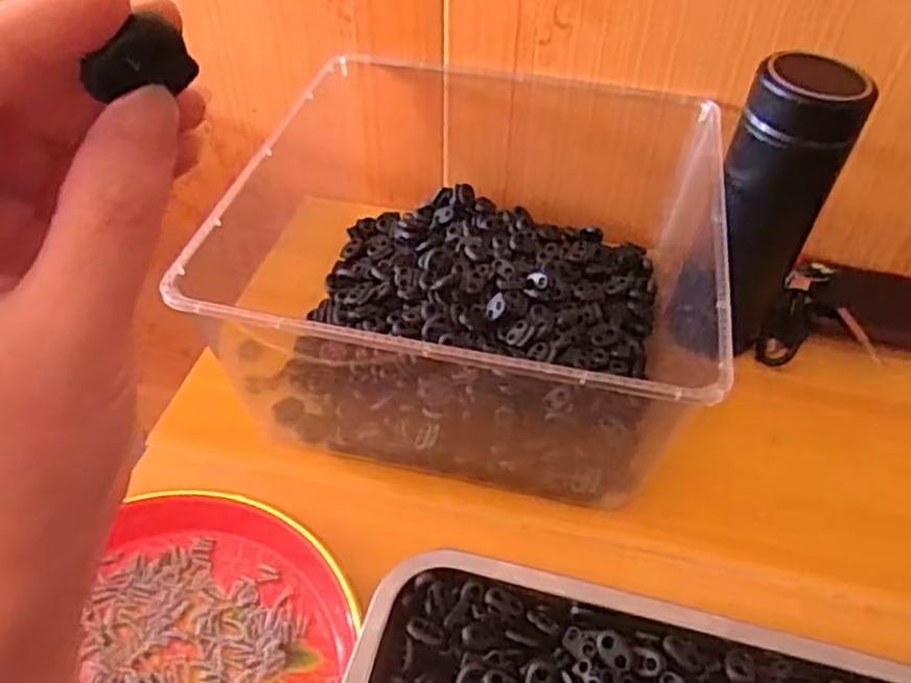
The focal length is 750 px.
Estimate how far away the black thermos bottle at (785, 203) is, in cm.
51.6
